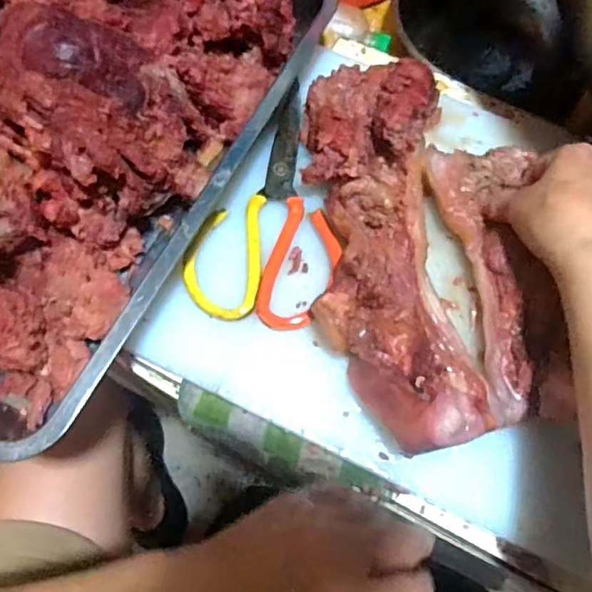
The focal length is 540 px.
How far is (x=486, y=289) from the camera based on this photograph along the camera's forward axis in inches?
15.28

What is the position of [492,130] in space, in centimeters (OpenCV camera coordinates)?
(17.1, -14.4, 47.2)

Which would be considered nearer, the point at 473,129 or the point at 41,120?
the point at 41,120

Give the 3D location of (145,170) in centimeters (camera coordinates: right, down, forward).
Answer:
(-9.6, -8.1, 34.8)

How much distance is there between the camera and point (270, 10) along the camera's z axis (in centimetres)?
40.3

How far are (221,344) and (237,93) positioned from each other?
200 millimetres

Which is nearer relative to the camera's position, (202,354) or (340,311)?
(340,311)

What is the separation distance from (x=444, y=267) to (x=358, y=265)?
10.0cm

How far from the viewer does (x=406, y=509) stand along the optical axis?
1.254 feet

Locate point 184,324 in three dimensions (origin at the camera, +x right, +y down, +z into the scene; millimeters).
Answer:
(-83, 21, 403)

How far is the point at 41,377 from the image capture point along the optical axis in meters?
0.366

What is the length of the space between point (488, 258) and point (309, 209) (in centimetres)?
14.2

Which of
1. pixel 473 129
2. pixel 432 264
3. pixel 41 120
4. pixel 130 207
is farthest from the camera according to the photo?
pixel 473 129

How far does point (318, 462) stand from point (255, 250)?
0.163 meters

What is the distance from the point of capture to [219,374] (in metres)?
0.390

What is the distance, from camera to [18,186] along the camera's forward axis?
36.0 cm

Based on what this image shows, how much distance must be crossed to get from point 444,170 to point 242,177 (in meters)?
0.160

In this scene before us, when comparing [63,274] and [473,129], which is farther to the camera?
[473,129]

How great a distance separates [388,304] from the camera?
360mm

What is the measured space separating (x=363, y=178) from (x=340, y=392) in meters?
0.152

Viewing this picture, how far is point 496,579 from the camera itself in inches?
26.73

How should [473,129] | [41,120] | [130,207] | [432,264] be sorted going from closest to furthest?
1. [41,120]
2. [130,207]
3. [432,264]
4. [473,129]

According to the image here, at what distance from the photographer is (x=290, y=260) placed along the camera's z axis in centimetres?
41.8
